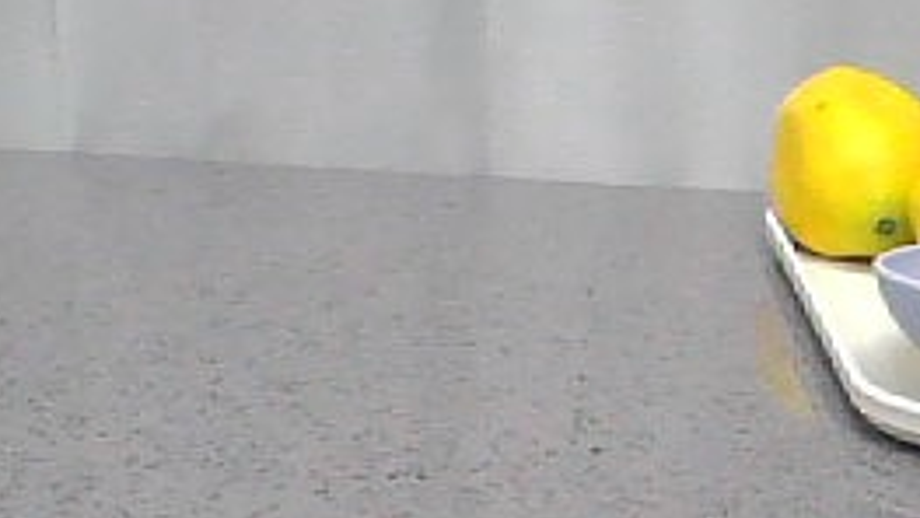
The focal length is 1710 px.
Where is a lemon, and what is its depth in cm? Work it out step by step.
Location: (858, 134)
Opposite edges: (834, 253), (871, 71)
Span in the image = √((871 − 834)² + (253 − 71)²) = 186 px
Actual span ≈ 7.3 cm
Depth = focal length × actual span / span in the image = 1710 × 7.3 / 186 = 67.1 cm
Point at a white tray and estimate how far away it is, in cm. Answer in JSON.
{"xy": [897, 386], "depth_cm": 51.2}
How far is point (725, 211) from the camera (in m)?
0.745
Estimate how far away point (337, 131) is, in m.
0.763
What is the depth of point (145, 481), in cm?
42.2
